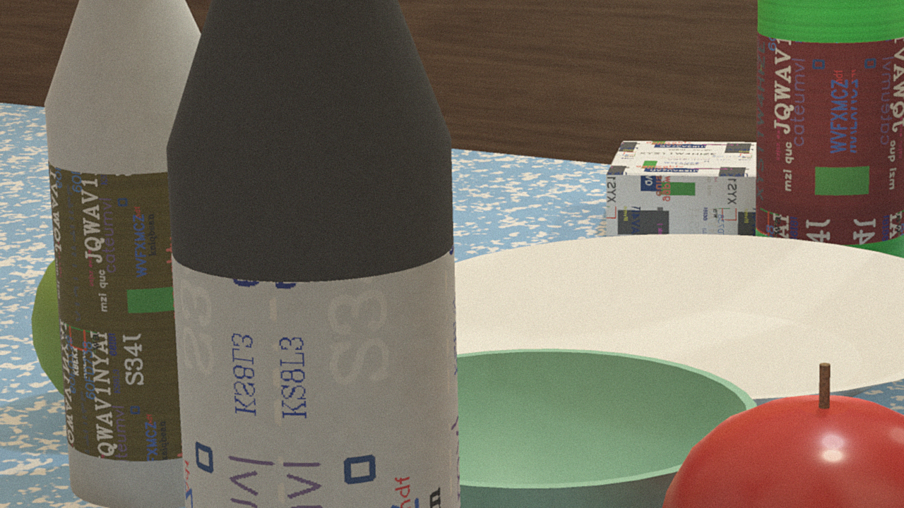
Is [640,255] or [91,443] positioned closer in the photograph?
[91,443]

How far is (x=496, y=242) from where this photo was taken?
965 mm

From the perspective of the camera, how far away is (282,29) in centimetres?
45.8

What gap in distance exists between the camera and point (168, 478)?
66.2 centimetres

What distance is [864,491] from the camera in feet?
1.624

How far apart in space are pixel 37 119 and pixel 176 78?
637 millimetres

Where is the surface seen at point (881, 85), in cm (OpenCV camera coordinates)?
(16.4, -6.4, 87.3)

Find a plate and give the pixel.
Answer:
(697, 307)

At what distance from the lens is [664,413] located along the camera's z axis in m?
0.645

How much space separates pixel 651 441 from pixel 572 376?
31mm

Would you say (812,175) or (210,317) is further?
(812,175)

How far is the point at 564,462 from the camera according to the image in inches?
25.72

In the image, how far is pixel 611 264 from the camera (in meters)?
0.864

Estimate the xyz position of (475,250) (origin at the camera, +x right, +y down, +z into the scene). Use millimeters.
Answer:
(10, -1, 951)

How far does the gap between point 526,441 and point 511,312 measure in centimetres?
17.1

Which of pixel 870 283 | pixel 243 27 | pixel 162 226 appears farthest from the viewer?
pixel 870 283

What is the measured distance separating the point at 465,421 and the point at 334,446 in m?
0.189

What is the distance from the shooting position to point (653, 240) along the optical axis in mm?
876
